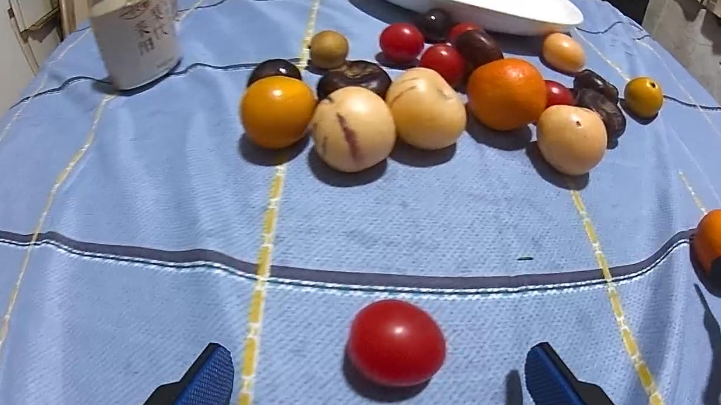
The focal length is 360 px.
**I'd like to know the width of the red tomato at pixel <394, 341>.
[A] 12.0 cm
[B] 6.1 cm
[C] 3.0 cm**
C

